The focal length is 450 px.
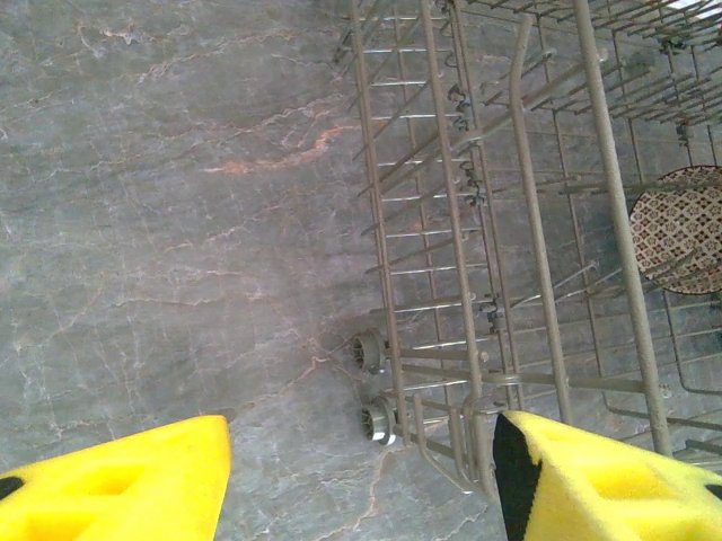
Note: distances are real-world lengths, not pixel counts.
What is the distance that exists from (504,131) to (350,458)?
348 millimetres

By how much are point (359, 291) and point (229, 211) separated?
12.0 cm

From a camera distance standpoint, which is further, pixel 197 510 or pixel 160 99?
pixel 160 99

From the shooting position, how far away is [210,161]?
33.9 centimetres

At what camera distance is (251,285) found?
1.099 ft

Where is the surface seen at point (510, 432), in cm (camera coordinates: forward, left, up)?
(8.4, -2.9, -3.0)

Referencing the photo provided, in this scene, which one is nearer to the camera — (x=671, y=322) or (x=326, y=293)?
(x=326, y=293)

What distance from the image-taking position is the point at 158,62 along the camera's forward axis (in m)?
0.337

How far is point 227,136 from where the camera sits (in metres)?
0.347

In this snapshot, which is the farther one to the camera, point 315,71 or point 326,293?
point 315,71

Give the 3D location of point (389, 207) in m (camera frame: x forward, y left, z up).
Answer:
(0.390, -0.030, 0.056)

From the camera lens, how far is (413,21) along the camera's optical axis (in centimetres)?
42.5

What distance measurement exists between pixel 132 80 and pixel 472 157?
0.299 meters

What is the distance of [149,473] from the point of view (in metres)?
0.068

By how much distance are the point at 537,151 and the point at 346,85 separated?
0.216 metres

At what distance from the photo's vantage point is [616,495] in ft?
0.232

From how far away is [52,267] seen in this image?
29.0 cm
